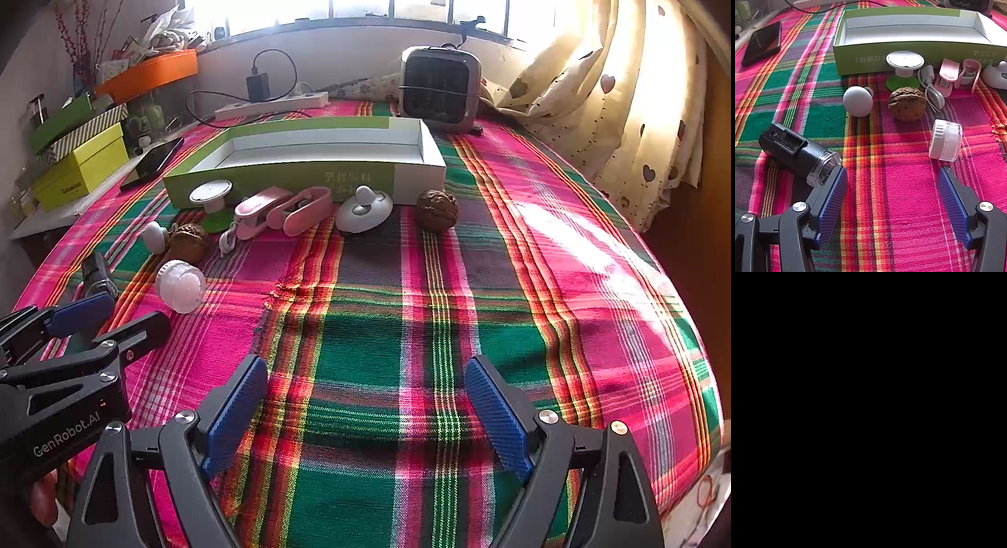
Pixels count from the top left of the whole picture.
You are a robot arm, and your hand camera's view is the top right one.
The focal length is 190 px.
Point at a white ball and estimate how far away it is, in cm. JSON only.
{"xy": [858, 100], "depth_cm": 14.5}
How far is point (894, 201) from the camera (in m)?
0.112
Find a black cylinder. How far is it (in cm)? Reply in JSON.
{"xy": [798, 152], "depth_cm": 11.2}
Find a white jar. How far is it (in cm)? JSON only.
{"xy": [945, 139], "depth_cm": 11.4}
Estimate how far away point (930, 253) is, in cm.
8.9
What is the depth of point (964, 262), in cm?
8.3
